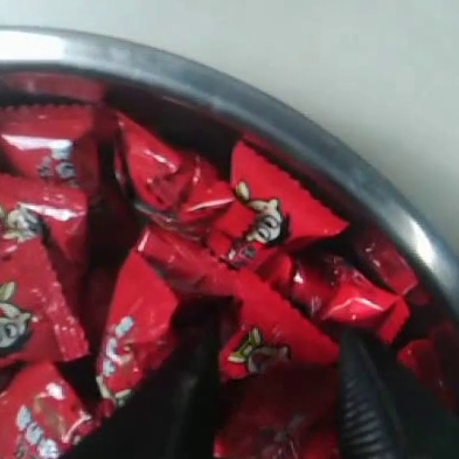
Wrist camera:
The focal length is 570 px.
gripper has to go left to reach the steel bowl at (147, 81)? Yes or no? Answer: Yes.
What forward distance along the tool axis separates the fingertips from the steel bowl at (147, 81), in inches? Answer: I'd say 0.7in.
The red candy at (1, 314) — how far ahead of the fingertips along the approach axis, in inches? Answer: The red candy at (1, 314) is 0.5in ahead.
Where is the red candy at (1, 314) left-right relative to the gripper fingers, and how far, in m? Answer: About 0.062m to the left.
